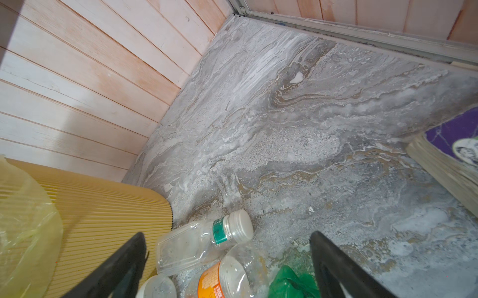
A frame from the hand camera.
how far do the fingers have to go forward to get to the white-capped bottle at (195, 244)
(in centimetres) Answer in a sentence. Measured along the approach axis, the fingertips are short of the white-capped bottle at (195, 244) by 9.9 cm.
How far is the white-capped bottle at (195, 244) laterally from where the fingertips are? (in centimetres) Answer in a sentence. Measured sideways from the fingers, the position of the white-capped bottle at (195, 244) is 5.3 cm to the left.
